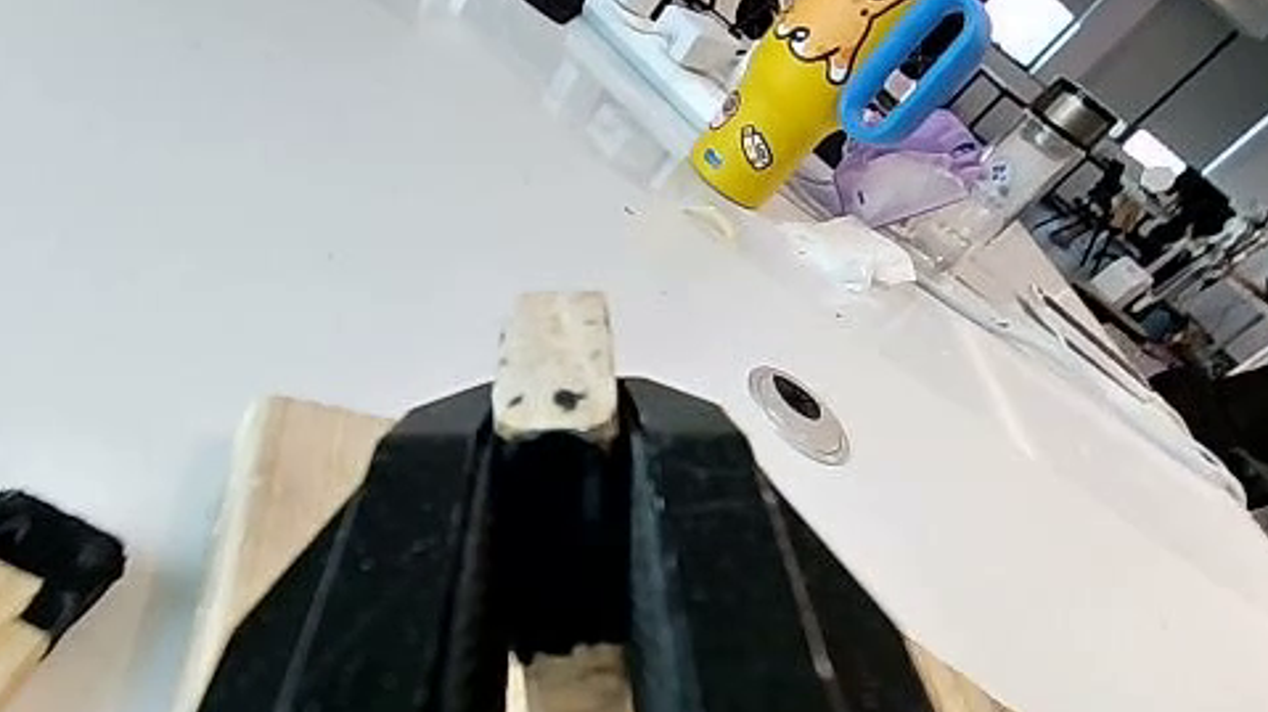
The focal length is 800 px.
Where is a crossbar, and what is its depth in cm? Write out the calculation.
Position in the image: (559, 363)
Opposite edges: (498, 366), (615, 366)
Apparent size = 615 - 498 = 117 px
True size: about 1.2 cm
Depth = focal length * true size / apparent size = 800 * 1.2 / 117 = 8.2 cm
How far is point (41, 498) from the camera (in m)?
0.164
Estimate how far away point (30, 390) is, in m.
0.179
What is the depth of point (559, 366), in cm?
8.4
